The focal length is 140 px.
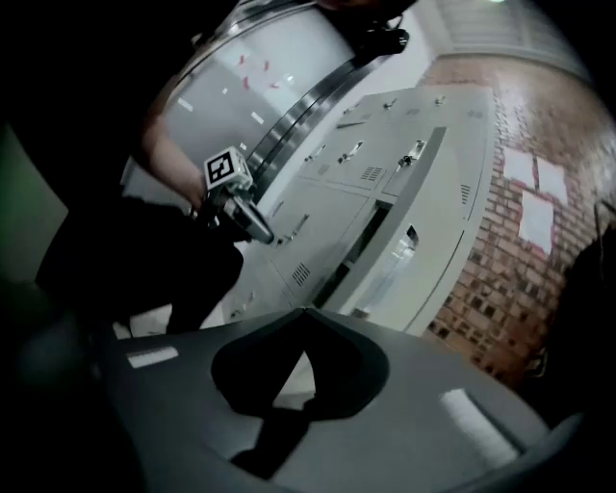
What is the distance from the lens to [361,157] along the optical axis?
53.0cm

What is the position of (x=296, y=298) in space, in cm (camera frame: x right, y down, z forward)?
(-4.0, 19.5, 49.6)

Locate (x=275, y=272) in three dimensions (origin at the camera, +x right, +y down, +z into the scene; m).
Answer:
(-0.144, 0.124, 0.629)

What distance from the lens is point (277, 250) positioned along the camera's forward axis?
2.237 ft

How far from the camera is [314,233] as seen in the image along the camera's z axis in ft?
1.826

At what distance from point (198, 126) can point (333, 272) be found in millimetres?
1197

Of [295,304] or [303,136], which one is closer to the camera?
[295,304]

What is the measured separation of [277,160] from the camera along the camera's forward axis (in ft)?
2.666

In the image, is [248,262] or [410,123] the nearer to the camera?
[410,123]

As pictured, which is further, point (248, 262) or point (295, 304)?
point (248, 262)

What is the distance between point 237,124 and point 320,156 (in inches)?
24.72

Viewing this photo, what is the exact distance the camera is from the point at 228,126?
746 millimetres

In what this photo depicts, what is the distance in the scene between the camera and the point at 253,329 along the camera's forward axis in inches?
2.59

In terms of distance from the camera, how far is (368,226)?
0.417 meters

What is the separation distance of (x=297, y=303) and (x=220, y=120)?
1190 mm

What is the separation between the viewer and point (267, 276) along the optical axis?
66.1 centimetres

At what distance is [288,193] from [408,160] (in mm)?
633
